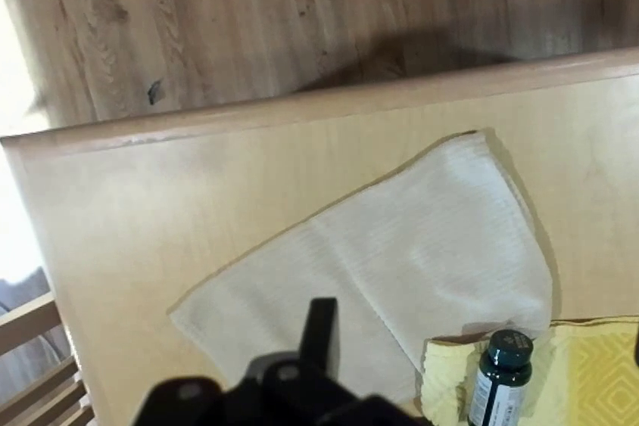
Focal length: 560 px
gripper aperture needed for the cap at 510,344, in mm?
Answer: About 39 mm across.
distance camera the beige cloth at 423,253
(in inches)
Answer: Close to 21.2 in.
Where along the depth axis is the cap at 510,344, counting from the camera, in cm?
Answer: Roughly 53.1 cm.
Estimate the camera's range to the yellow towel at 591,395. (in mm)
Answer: The depth is 588 mm.
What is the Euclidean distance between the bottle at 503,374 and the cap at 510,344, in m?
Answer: My estimate is 0.030 m.
